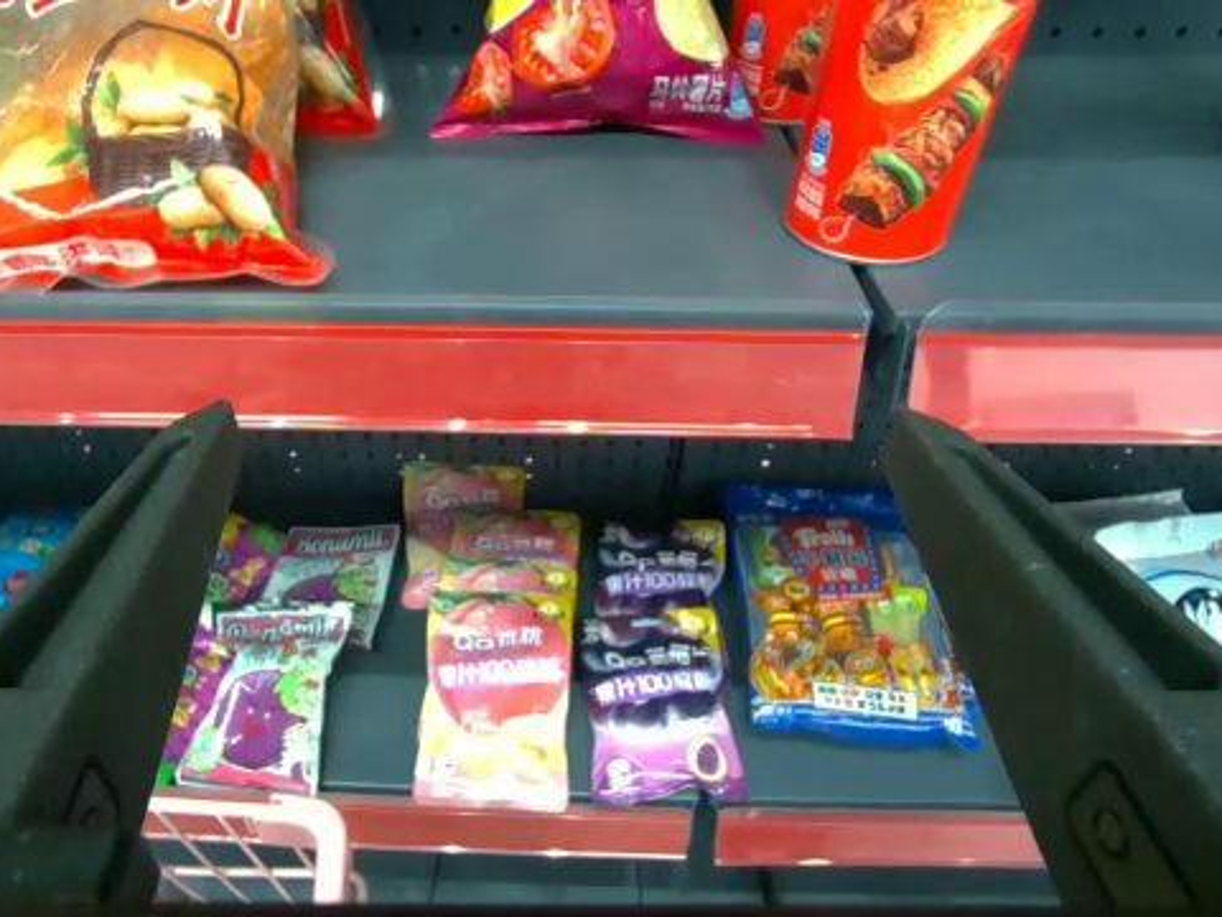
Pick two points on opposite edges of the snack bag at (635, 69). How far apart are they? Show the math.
Physical size ≈ 13.0 cm
Opposite edges: (470, 67), (735, 71)
Size in the image = √((735 - 470)² + (71 - 67)²) = 265 px
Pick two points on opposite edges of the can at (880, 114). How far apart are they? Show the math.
Physical size ≈ 6.2 cm
Opposite edges: (816, 97), (983, 141)
Size in the image = √((983 - 816)² + (141 - 97)²) = 173 px
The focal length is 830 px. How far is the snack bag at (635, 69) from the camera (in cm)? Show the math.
Depth = focal length × physical size / size in the image = 830 × 13.0 / 265 = 40.7 cm
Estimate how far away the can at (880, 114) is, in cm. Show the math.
Depth = focal length × physical size / size in the image = 830 × 6.2 / 173 = 29.7 cm
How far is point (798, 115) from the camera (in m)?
0.434
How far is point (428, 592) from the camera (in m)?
0.704
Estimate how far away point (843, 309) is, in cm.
30.4
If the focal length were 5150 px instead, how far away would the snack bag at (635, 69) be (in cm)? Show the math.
Depth = focal length × physical size / size in the image = 5150 × 13.0 / 265 = 252.6 cm
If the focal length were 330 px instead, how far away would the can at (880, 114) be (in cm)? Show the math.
Depth = focal length × physical size / size in the image = 330 × 6.2 / 173 = 11.8 cm
